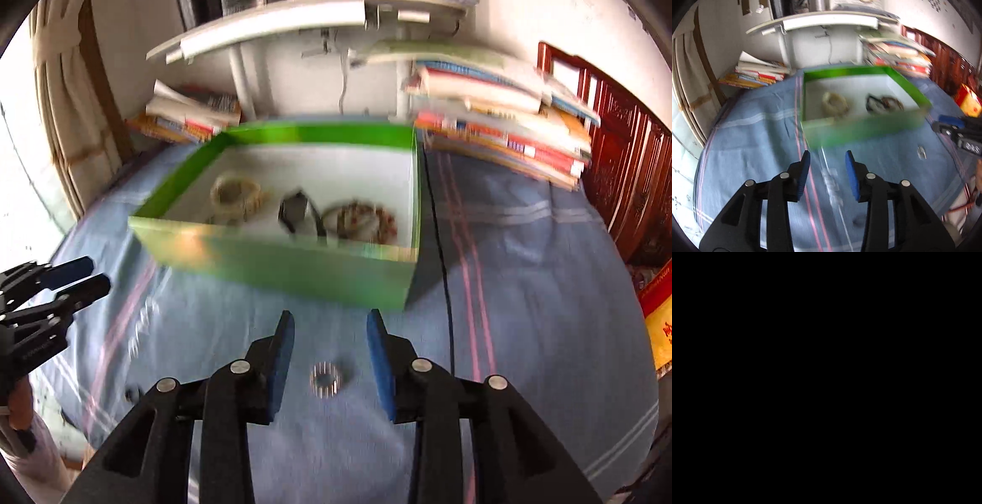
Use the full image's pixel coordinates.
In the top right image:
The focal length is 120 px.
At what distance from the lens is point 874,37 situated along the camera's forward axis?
290 mm

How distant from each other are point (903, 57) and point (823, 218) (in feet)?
1.73

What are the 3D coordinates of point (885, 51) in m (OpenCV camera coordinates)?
(0.216, -0.260, 0.338)

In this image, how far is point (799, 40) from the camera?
0.46 meters

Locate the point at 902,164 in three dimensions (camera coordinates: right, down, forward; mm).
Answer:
(143, 79, 183)

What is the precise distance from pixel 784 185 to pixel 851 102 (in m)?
0.28

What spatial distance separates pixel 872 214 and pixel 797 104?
0.32 meters

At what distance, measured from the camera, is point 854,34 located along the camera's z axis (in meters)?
0.47

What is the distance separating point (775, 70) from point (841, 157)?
400mm

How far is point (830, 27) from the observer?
1.407 feet

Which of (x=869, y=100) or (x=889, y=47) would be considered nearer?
(x=869, y=100)

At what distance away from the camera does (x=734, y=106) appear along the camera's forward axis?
0.37m

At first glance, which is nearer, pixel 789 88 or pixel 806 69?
pixel 789 88

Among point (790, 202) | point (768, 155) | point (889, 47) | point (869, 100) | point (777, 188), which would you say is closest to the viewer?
point (777, 188)

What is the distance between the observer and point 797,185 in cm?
7.1

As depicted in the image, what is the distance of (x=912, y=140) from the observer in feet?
0.70

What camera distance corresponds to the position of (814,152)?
0.22m
